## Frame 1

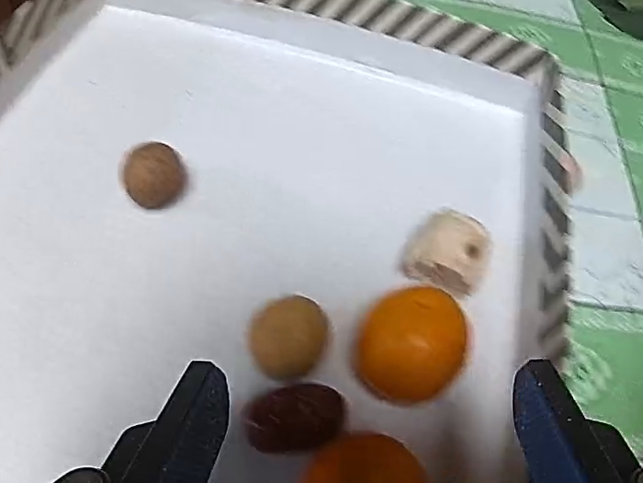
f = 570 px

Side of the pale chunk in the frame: right.
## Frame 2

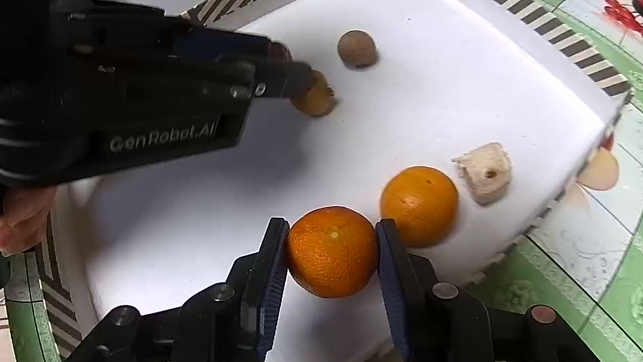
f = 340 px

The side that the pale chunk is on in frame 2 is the right.
